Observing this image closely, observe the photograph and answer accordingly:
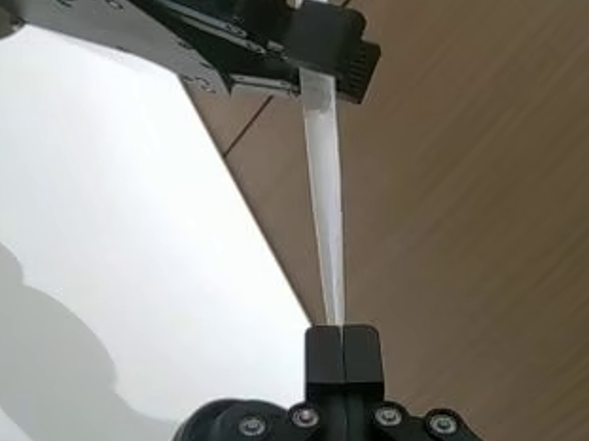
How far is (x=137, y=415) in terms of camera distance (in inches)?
17.57

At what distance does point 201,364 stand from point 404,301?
17.2 centimetres

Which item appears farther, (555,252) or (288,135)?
(288,135)

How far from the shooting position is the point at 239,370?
21.42 inches

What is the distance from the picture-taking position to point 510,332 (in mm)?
525

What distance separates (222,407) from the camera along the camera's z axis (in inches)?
13.11

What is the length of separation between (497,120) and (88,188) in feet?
1.041

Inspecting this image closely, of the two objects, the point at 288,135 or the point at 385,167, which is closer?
the point at 385,167

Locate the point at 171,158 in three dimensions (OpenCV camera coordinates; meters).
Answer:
(-0.118, -0.060, 0.714)

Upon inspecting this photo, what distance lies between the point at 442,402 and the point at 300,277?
0.184m

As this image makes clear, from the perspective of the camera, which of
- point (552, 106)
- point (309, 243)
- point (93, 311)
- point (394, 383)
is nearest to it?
point (93, 311)

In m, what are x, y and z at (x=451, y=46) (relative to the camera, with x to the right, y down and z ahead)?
(0.127, -0.141, 0.600)

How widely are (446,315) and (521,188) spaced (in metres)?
0.110

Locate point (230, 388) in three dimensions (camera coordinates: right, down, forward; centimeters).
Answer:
(-4.5, 11.6, 52.1)

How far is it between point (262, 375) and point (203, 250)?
0.418ft

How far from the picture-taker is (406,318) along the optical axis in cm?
59.0

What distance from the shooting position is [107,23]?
269 mm

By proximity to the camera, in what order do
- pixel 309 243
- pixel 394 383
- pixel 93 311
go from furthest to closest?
pixel 309 243 > pixel 394 383 > pixel 93 311

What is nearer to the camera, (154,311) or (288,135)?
(154,311)

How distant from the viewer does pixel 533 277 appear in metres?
0.519

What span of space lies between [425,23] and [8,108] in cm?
34.6

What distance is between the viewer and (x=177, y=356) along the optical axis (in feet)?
1.668

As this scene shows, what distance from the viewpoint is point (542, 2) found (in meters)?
0.542
